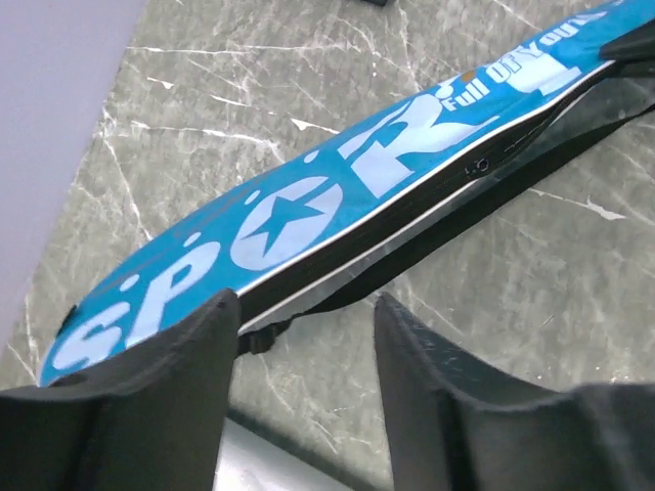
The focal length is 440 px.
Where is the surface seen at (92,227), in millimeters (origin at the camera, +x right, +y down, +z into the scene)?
(-295, -22, 550)

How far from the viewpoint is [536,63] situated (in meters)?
0.28

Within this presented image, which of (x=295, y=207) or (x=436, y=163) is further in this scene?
(x=295, y=207)

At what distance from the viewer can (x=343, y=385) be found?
41.9 centimetres

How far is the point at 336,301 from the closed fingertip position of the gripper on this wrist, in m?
0.29

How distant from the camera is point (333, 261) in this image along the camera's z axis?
276mm

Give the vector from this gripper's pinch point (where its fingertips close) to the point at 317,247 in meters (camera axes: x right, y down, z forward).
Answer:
(0.001, -0.017, 0.123)

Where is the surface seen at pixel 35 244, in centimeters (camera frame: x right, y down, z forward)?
(-37.6, -0.1, 56.2)

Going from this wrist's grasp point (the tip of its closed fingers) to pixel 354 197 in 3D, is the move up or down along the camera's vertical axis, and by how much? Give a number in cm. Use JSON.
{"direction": "up", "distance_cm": 5.0}

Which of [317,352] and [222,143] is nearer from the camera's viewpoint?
[317,352]

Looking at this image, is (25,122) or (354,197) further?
(25,122)

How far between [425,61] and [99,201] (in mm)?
420

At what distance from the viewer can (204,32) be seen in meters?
0.54

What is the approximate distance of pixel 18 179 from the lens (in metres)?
0.52

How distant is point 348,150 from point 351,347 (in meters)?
0.19

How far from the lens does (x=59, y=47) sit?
50.3 centimetres

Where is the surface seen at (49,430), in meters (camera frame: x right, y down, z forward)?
(-0.030, 0.020, 0.047)

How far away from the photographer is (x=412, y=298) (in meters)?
0.41

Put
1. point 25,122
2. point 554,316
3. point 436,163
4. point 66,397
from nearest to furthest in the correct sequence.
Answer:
point 66,397 < point 436,163 < point 554,316 < point 25,122

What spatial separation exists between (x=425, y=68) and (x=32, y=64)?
42.8 centimetres

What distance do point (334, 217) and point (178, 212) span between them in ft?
0.94

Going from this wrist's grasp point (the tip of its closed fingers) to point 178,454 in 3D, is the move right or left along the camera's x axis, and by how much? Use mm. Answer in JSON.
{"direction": "left", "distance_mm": 22}

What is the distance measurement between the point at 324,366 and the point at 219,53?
1.248 ft

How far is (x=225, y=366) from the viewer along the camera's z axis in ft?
0.41

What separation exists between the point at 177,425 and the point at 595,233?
0.38 meters

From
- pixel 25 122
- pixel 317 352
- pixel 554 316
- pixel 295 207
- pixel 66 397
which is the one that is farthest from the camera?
pixel 25 122

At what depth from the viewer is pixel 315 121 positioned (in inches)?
18.50
